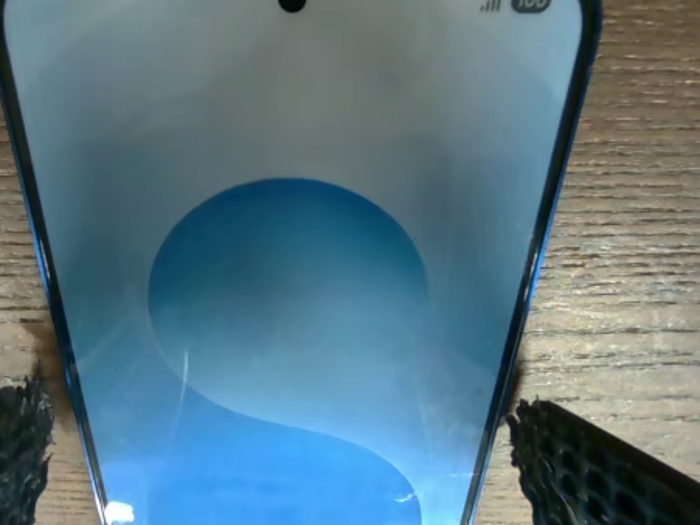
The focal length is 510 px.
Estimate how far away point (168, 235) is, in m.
0.078
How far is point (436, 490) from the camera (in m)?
0.104
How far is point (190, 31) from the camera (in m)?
0.065
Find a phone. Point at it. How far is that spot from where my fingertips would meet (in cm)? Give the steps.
Where the fingertips would meet: at (287, 424), depth ≈ 9.5 cm
Phone: at (294, 126), depth ≈ 7.0 cm
Forward = object depth - fingertip depth = 7.0 - 9.5 = -2.5 cm
Right of the fingertips ≈ 0.1 cm
Down from the fingertips ≈ -5.0 cm
Straight-line distance = √(forward² + right² + down²) = √((-2.5)² + 0.1² + (-5.0)²) = 5.6 cm
